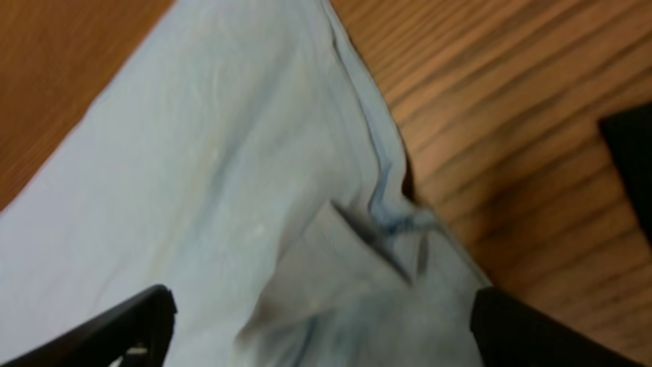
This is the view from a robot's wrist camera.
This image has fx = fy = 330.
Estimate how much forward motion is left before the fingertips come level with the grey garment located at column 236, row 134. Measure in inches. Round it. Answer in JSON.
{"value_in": 3}

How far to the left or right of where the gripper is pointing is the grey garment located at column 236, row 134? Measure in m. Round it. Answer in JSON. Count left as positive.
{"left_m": 0.04}

